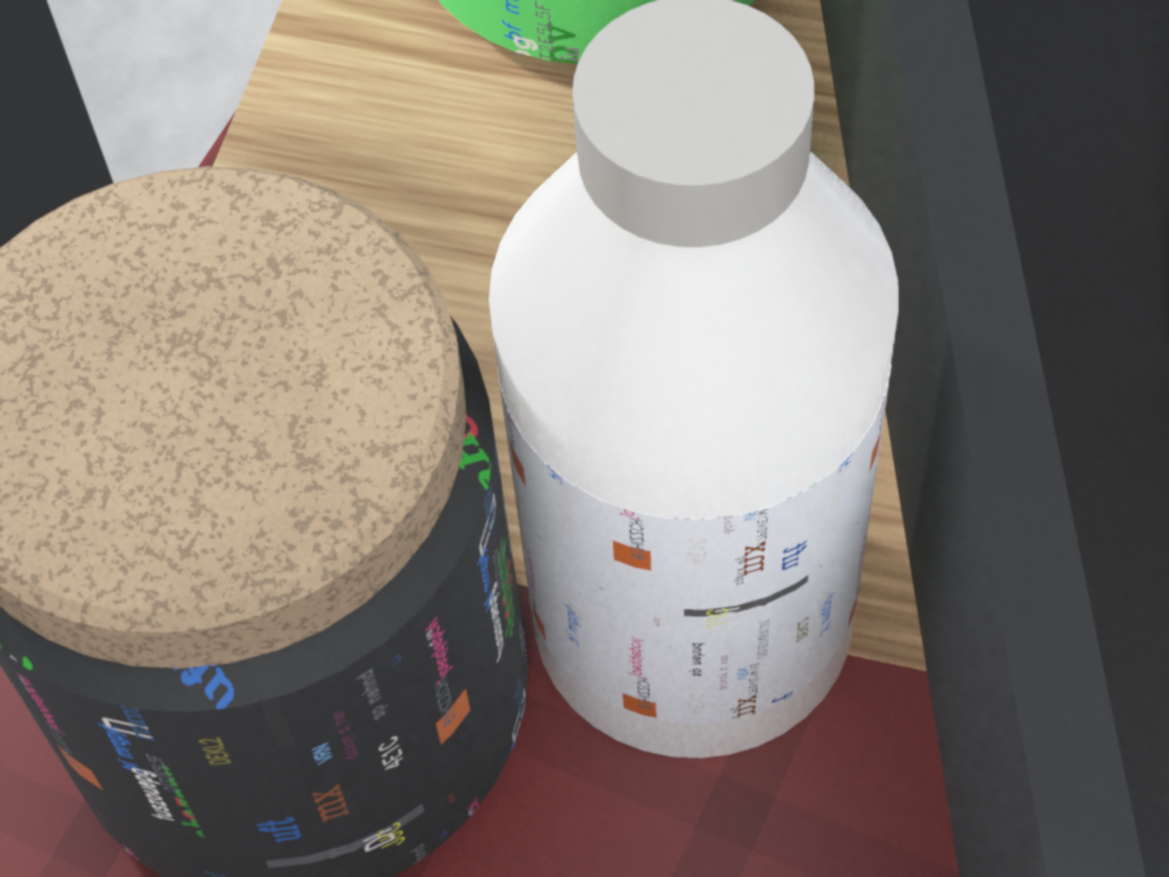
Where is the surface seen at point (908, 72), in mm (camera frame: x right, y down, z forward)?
(53, -60, 371)

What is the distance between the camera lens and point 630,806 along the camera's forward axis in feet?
1.273

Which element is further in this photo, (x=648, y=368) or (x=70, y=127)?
(x=70, y=127)

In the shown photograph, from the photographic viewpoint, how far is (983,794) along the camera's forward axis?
0.348m

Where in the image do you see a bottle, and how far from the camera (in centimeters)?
(694, 386), 29.8 centimeters

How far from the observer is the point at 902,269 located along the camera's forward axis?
15.30 inches

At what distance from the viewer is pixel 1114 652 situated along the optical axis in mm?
395

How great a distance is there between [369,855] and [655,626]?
0.204 ft

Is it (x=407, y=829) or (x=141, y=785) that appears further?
(x=407, y=829)

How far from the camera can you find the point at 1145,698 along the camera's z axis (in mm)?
391

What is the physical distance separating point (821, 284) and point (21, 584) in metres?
0.112

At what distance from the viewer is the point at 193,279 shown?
1.044ft

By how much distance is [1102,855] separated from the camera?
302 mm

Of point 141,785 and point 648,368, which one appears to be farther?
point 141,785

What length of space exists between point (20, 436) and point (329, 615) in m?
0.049

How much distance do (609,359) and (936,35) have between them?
109 millimetres

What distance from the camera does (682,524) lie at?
31.8cm

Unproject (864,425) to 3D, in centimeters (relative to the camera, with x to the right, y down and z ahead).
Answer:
(4.0, -0.2, 31.9)
